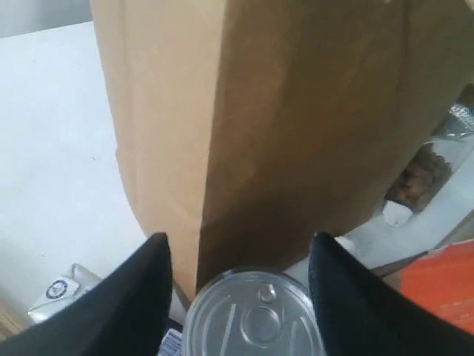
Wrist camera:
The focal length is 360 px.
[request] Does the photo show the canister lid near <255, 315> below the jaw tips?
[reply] Yes
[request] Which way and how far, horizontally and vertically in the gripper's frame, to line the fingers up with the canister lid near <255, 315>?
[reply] 0.9 centimeters right, 6.5 centimeters down
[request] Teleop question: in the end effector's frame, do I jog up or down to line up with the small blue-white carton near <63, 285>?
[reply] Down
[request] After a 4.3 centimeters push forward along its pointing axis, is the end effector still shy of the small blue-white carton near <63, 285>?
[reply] Yes
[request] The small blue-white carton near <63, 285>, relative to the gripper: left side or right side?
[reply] Left
